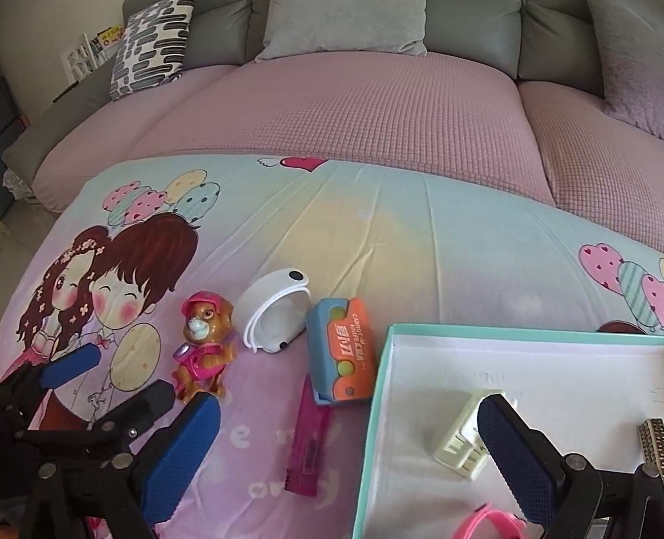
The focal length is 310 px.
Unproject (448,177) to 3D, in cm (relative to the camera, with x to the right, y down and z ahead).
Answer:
(13.3, -10.9, 33.2)

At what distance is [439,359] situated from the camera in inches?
7.43

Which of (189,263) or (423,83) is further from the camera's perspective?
(423,83)

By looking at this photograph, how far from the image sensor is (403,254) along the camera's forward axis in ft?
0.797

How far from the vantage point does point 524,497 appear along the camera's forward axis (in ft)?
0.194

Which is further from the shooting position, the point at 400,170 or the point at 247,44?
the point at 247,44

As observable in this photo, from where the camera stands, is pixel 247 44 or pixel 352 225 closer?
pixel 352 225

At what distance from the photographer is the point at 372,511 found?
5.54 inches

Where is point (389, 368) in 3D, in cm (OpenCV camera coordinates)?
(3.7, 6.3, 19.1)

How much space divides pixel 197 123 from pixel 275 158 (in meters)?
0.257

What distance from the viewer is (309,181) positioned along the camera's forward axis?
313 millimetres

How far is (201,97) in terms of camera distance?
56.8 centimetres

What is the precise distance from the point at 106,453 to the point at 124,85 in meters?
1.189

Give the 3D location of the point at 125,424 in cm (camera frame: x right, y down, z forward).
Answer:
(-9.8, 6.9, 10.9)

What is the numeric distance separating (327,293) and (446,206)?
13.8cm

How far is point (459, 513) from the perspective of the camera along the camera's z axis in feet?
0.427

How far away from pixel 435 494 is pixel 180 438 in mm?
149

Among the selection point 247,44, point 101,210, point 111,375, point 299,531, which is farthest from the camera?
point 247,44

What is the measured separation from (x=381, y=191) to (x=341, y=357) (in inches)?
6.87

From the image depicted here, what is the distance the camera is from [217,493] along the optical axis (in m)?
0.158

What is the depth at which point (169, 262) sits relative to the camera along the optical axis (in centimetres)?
27.6

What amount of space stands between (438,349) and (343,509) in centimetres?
12.1

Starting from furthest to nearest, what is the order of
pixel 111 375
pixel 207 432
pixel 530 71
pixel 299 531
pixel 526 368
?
pixel 530 71
pixel 111 375
pixel 526 368
pixel 299 531
pixel 207 432
